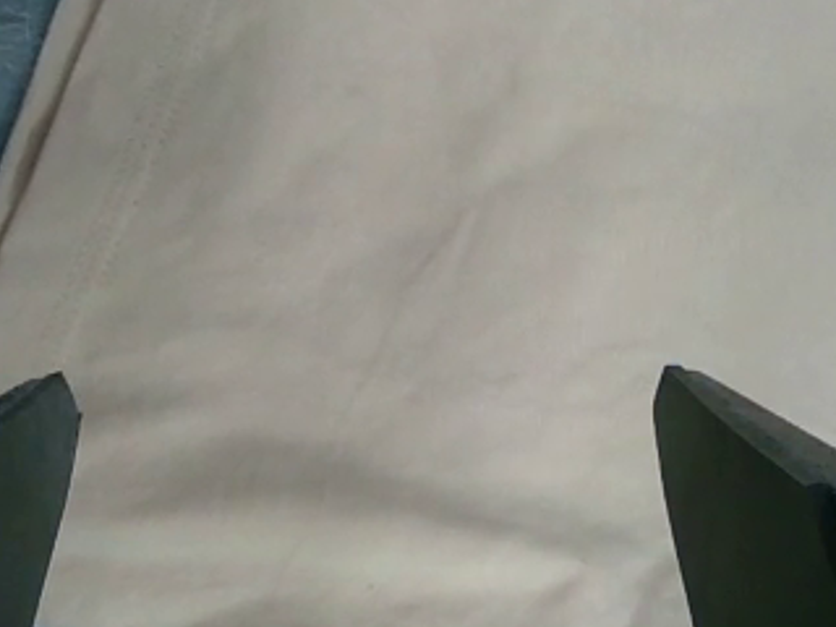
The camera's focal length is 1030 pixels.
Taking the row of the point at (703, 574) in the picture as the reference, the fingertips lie above it.
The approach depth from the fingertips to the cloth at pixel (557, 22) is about 5.6 inches.
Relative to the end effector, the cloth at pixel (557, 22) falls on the right.
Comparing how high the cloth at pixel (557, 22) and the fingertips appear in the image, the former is higher.
